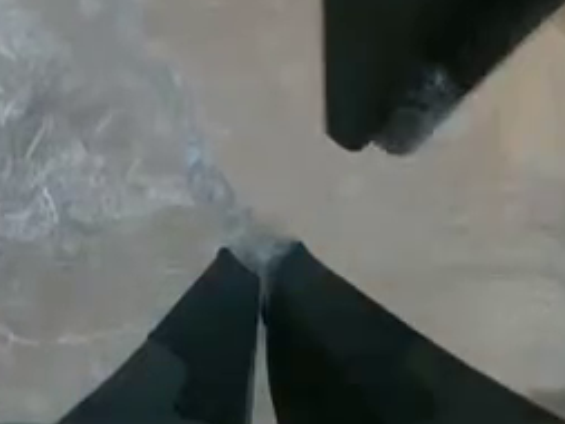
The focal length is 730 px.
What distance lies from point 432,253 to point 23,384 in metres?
0.191

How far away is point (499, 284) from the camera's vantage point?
0.357 m

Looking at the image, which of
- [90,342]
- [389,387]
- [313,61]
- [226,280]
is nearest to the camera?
[389,387]

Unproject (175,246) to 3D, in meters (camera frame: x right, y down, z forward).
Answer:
(-0.041, 0.013, 0.273)

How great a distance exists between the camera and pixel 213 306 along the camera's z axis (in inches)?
3.23

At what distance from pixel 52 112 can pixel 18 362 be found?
0.091 meters

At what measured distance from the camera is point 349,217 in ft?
1.053

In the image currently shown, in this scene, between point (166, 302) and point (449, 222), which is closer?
point (166, 302)

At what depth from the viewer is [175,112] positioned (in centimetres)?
28.9

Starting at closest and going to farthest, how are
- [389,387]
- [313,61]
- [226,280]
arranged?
[389,387]
[226,280]
[313,61]

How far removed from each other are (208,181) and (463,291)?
13.2 centimetres

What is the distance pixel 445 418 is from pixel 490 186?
325 millimetres

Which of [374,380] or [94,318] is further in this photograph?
[94,318]

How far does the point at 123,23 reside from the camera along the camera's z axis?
0.289 m

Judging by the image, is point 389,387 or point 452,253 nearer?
point 389,387

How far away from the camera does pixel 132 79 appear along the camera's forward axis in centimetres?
28.3

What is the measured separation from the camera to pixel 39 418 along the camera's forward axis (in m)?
0.227

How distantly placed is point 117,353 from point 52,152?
0.075 m

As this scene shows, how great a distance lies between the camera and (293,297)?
88 millimetres

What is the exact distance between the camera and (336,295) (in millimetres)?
88

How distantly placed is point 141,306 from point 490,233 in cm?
18.4

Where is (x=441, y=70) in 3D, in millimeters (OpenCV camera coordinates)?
(37, -34, 174)

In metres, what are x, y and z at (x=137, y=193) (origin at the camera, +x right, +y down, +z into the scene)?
(-0.055, -0.007, 0.269)
